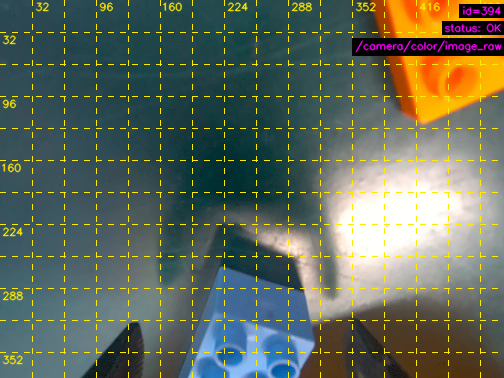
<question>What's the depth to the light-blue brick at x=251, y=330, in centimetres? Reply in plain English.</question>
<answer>The light-blue brick at x=251, y=330 appears at a camera distance of 8.8 centimetres.</answer>
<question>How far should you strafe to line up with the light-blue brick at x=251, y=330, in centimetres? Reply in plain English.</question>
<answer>The left/right displacement of the light-blue brick at x=251, y=330 relative to the tool tip is 0.4 centimetres to the right.</answer>
